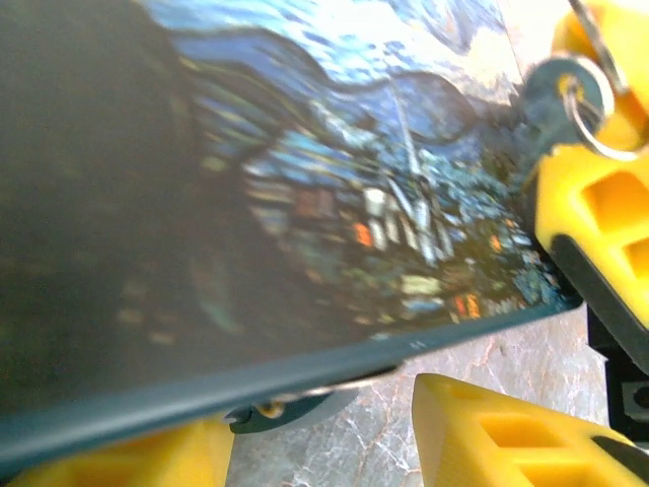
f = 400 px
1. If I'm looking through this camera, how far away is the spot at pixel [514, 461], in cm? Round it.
roughly 6 centimetres
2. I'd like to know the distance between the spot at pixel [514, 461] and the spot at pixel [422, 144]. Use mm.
roughly 50 millimetres
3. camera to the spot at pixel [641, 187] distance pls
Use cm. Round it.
roughly 7 centimetres
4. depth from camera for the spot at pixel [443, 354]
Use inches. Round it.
roughly 7 inches
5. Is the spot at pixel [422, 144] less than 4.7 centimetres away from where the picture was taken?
no
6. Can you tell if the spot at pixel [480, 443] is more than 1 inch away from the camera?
yes
